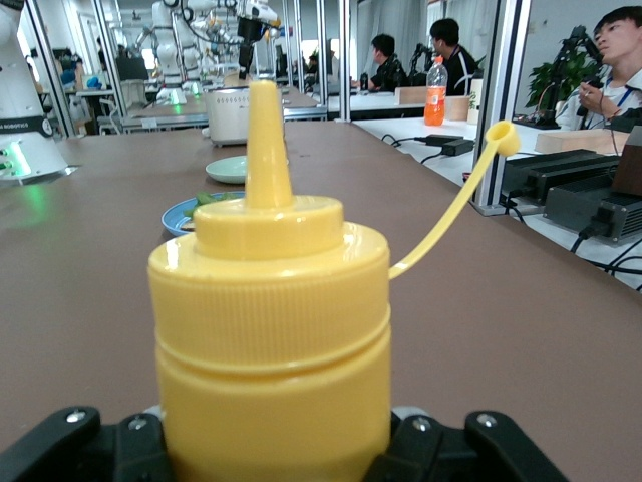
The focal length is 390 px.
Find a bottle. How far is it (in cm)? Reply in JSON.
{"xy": [272, 342], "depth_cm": 7.4}
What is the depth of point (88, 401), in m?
0.312
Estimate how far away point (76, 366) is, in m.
0.352
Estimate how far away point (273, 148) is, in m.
0.087
